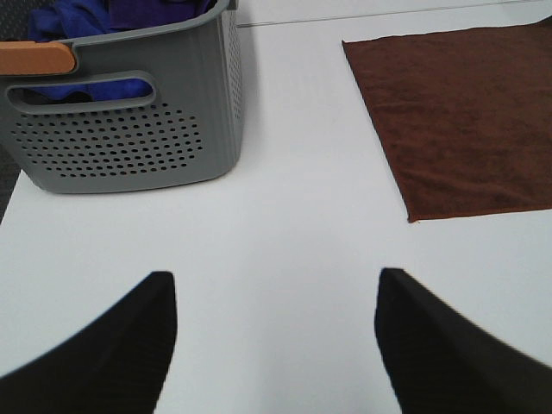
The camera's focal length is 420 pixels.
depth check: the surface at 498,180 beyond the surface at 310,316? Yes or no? Yes.
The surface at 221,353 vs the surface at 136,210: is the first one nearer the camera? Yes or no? Yes.
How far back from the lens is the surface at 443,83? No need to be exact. Approx. 57 centimeters.
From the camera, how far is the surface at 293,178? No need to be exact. Approx. 48 centimeters.
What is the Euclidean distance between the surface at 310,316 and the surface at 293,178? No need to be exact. Approx. 16 centimeters.
